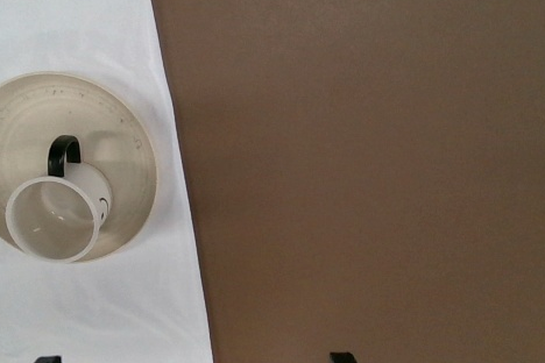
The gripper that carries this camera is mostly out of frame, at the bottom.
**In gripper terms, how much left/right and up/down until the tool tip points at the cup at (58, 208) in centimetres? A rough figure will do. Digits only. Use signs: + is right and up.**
-19, +0

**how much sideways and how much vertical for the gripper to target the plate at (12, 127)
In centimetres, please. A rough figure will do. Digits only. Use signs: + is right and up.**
-23, +10

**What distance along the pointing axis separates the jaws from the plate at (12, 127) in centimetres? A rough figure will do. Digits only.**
37

